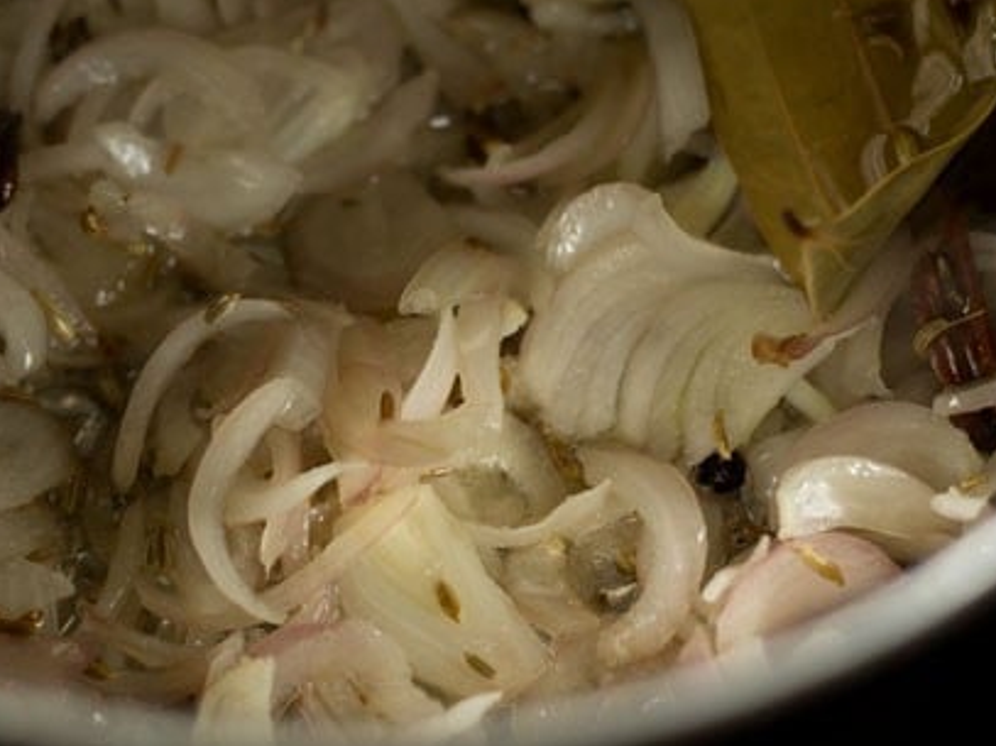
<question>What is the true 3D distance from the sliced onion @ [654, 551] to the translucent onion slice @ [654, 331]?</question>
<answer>Approx. 1.4 in.</answer>
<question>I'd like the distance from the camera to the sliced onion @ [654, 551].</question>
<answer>Approx. 16.3 in.</answer>
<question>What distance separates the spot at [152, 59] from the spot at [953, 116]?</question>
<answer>Approx. 4.7 in.</answer>
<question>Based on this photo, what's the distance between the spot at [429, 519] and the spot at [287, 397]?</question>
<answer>Approx. 1.0 in.</answer>
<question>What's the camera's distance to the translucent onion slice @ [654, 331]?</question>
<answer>Approx. 17.1 in.</answer>
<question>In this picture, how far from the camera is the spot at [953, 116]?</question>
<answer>Approx. 17.3 in.</answer>
